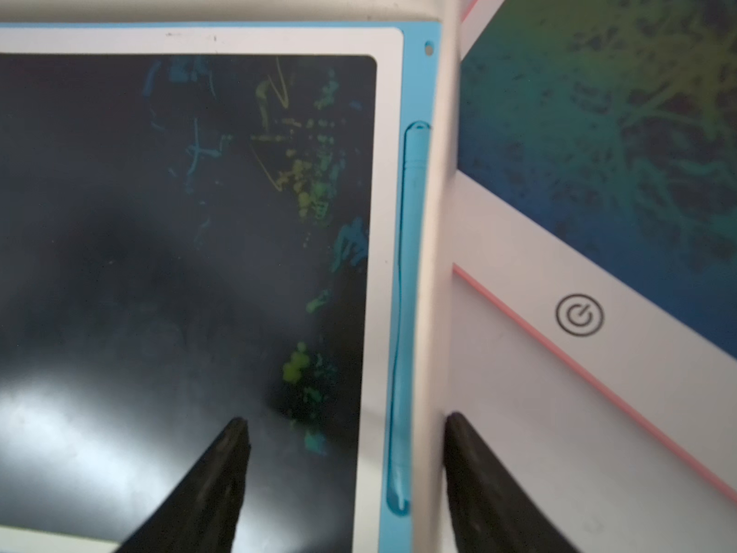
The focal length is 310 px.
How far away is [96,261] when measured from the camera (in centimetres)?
10.3

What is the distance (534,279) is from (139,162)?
143 mm

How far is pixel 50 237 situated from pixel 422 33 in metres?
0.150

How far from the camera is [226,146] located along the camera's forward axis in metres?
0.103

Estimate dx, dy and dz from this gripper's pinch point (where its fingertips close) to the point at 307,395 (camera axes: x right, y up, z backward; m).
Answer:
(-0.011, 0.011, -0.005)

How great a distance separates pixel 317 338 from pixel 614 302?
9.5cm

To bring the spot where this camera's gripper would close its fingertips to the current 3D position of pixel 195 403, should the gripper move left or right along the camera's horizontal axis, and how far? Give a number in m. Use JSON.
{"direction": "left", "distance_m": 0.051}

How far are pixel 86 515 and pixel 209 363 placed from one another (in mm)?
64

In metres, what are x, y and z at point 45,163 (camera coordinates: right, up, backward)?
(-0.118, 0.038, -0.100)

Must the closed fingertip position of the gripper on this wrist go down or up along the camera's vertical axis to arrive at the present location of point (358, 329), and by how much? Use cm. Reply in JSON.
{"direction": "up", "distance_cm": 3.1}

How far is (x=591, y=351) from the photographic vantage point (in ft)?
0.351

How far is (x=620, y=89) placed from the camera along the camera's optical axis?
0.106 meters

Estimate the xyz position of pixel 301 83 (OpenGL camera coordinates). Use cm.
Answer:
(-2.4, 6.3, -10.4)

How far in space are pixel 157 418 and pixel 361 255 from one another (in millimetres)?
88

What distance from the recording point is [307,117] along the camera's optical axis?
10.3cm

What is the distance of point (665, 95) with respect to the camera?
0.103 m

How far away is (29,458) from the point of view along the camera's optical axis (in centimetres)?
10.0

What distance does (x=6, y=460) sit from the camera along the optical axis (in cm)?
10.0

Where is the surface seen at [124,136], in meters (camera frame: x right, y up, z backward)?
(-0.088, 0.047, -0.101)

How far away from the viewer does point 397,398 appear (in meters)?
0.100

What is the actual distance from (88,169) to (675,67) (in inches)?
7.73

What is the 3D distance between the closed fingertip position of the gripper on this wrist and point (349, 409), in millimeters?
9
